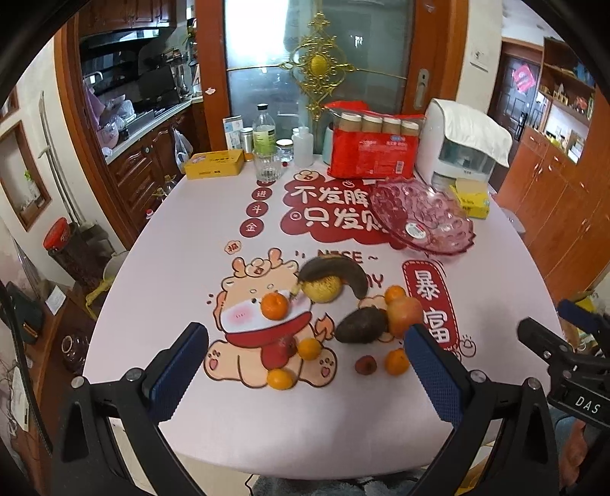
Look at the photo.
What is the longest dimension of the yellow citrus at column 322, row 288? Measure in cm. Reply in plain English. The length of the yellow citrus at column 322, row 288 is about 6.0 centimeters.
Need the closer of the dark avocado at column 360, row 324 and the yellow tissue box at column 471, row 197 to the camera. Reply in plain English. In the comparison between the dark avocado at column 360, row 324 and the yellow tissue box at column 471, row 197, the closer to the camera is the dark avocado.
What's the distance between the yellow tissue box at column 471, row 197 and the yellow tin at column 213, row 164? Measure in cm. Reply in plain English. The estimated distance from the yellow tin at column 213, row 164 to the yellow tissue box at column 471, row 197 is 77.2 centimeters.
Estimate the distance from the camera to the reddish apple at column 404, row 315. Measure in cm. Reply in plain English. Looking through the camera, the reddish apple at column 404, row 315 is about 31.5 centimeters away.
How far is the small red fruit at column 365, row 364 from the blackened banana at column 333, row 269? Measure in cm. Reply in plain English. The distance of the small red fruit at column 365, row 364 from the blackened banana at column 333, row 269 is about 14.7 centimeters.
